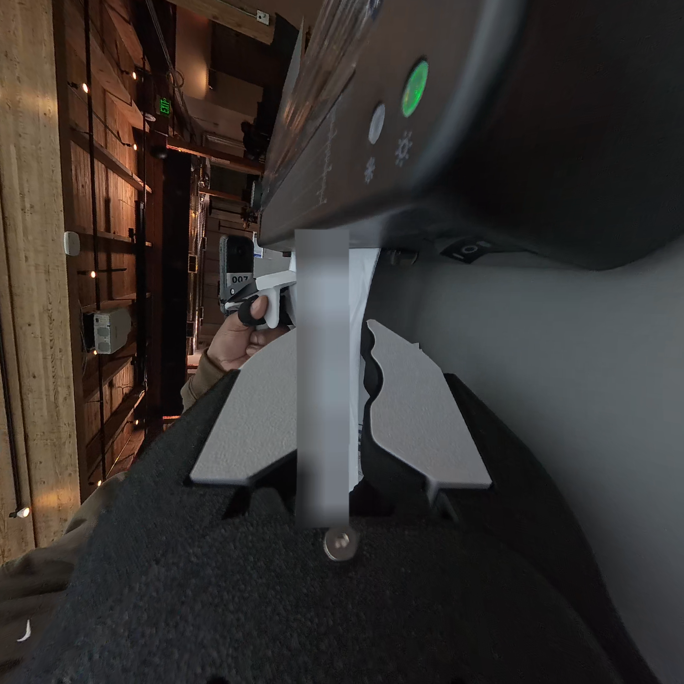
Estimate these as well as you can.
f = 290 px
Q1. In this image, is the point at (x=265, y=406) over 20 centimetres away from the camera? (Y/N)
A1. N.

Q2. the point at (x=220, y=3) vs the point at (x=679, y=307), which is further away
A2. The point at (x=220, y=3) sits farther back.

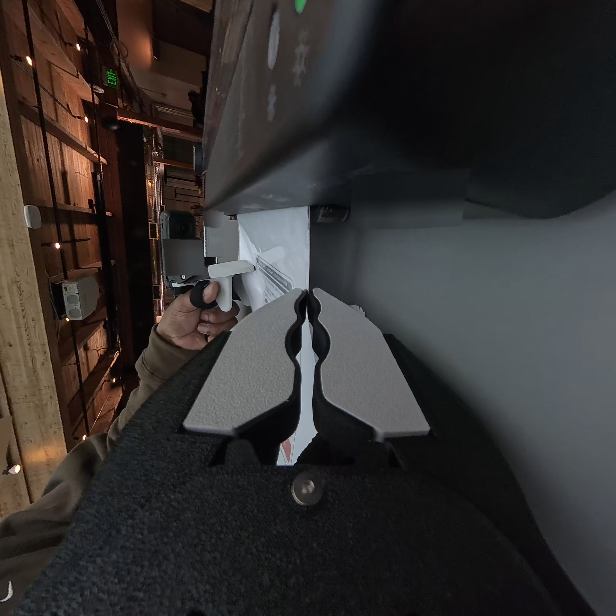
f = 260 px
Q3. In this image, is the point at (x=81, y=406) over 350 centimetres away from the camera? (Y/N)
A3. Y.

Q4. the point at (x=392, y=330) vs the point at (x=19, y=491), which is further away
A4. The point at (x=19, y=491) sits farther back.

